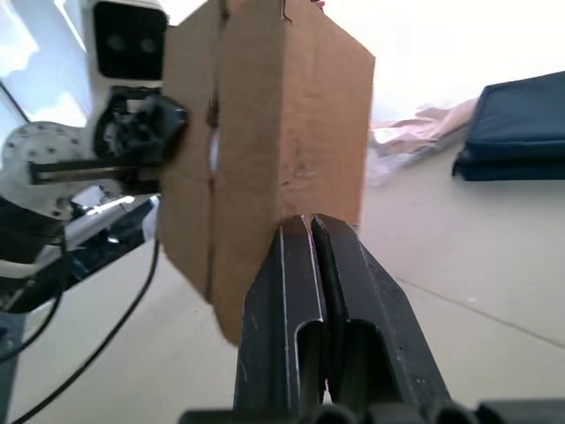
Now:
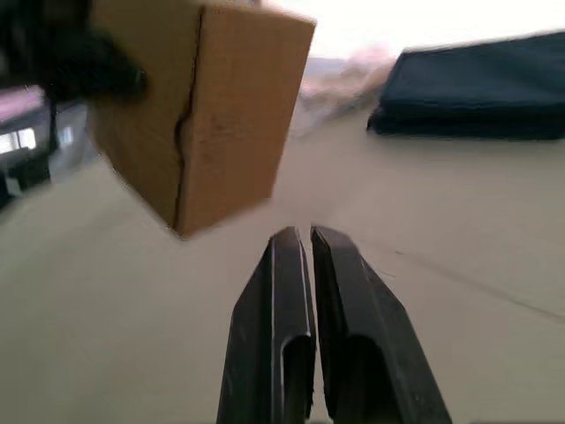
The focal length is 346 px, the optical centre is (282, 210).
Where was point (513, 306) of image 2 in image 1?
out of view
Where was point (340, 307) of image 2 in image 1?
on the gripper
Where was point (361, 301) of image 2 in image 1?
on the gripper
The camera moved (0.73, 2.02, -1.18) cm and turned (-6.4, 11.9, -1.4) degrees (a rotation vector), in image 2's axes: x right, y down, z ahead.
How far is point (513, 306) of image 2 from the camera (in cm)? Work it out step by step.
Match in image 1: out of view, so can't triangulate
Estimated depth ≈ 22.5 cm
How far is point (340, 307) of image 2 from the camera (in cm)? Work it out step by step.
Match in image 1: it moves with the camera, so can't triangulate
Estimated depth ≈ 6.4 cm
